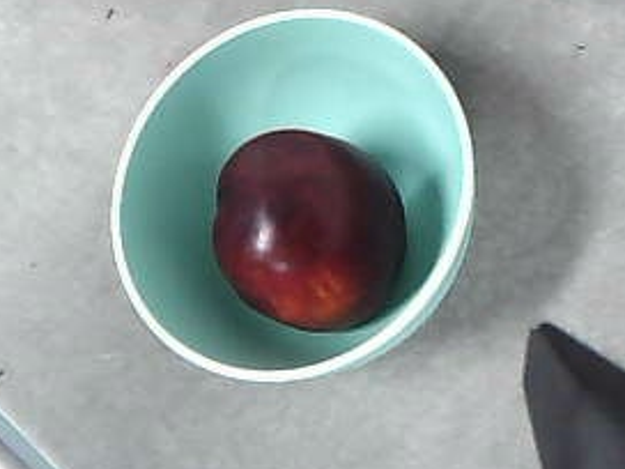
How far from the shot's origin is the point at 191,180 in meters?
0.36

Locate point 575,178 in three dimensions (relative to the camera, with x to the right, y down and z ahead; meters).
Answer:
(0.085, -0.019, 0.343)

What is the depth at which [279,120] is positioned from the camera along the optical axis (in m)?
0.37

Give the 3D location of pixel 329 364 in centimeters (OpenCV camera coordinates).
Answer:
(0.5, 3.7, 30.5)

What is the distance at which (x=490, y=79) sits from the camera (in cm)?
36.4

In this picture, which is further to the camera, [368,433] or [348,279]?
[368,433]

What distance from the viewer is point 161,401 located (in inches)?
14.77

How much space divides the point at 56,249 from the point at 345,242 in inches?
5.78

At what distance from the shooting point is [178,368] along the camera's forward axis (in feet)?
1.24

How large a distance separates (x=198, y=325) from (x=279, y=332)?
2.8 centimetres

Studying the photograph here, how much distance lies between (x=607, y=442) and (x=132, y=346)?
29.7 cm

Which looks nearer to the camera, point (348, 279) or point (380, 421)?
point (348, 279)

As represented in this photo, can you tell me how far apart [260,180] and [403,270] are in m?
0.06

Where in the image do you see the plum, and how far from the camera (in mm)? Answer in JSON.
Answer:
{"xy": [311, 226], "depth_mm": 311}

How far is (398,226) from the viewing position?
33.6cm

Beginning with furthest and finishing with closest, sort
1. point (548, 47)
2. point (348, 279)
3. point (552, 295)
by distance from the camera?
point (548, 47), point (552, 295), point (348, 279)

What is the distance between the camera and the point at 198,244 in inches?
14.34

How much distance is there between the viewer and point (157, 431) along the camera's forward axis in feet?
1.22

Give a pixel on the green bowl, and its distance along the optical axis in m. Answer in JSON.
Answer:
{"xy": [178, 141], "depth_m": 0.356}
